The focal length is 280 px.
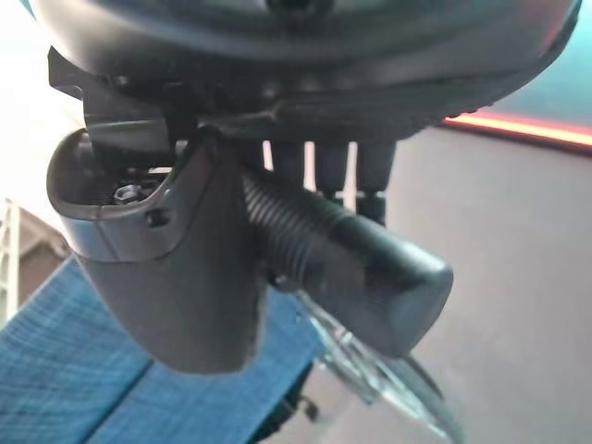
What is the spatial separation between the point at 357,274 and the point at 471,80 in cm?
5.3

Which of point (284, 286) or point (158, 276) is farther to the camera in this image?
point (284, 286)

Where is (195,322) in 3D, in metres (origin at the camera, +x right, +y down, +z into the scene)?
(-0.029, 0.027, 0.082)

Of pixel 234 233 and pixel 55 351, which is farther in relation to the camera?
pixel 55 351

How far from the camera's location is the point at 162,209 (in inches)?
2.54

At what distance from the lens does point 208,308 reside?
0.082m

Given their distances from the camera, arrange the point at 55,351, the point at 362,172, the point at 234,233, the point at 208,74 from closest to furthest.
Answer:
the point at 208,74 → the point at 234,233 → the point at 362,172 → the point at 55,351

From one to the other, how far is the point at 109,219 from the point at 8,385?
0.194 metres

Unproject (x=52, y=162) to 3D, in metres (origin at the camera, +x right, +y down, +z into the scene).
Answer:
(-0.062, -0.018, 0.071)

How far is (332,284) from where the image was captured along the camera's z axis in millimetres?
83

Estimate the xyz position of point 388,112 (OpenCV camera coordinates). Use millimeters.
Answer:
(23, -29, 68)

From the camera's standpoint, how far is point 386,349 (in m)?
0.087

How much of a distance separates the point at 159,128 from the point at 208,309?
5.0 centimetres

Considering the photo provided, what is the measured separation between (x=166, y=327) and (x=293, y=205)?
5.3 centimetres

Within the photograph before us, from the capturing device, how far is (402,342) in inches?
3.26

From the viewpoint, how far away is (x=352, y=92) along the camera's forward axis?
0.061m

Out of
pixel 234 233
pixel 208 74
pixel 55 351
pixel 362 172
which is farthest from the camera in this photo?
pixel 55 351

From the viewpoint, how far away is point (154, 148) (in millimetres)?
68

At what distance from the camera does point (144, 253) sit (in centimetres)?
6.7

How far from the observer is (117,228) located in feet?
0.207

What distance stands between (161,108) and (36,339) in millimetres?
191
